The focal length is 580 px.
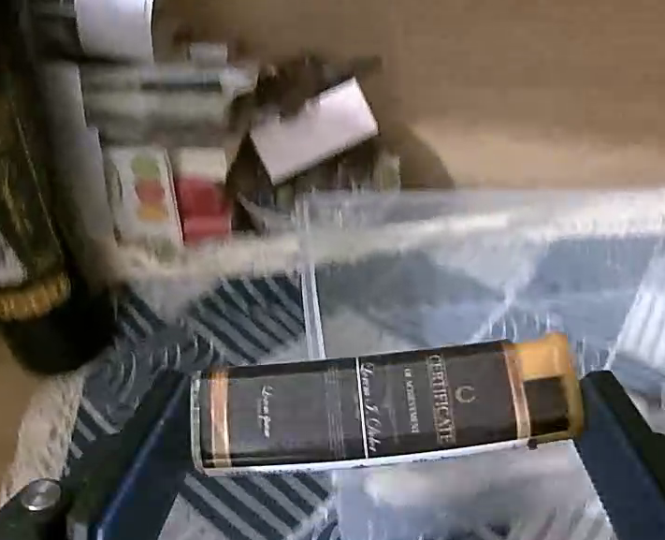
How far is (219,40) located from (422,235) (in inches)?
7.56

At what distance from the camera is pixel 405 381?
0.113m

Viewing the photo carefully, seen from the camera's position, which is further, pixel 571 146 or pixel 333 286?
pixel 571 146

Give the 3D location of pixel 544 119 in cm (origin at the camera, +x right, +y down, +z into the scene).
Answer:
(16.3, -11.5, 41.1)

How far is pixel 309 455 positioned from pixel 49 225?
205 mm

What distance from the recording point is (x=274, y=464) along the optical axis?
0.107 m

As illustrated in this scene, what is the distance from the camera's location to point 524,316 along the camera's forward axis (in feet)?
1.089

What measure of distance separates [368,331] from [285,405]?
0.213 meters

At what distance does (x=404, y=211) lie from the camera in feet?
0.998

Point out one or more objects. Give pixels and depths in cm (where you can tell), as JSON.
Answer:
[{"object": "dark lighter", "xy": [384, 406], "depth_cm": 11.0}, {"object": "clear plastic box", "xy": [576, 280]}]

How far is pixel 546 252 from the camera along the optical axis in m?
0.376

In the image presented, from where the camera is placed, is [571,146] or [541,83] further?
[571,146]

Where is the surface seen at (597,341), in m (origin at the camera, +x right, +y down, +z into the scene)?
(0.155, 0.044, 0.314)

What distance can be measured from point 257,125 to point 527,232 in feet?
0.644

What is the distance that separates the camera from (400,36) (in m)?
0.372

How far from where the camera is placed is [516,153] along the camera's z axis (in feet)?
1.412

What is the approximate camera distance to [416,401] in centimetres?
11.0

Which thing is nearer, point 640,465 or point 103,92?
point 640,465
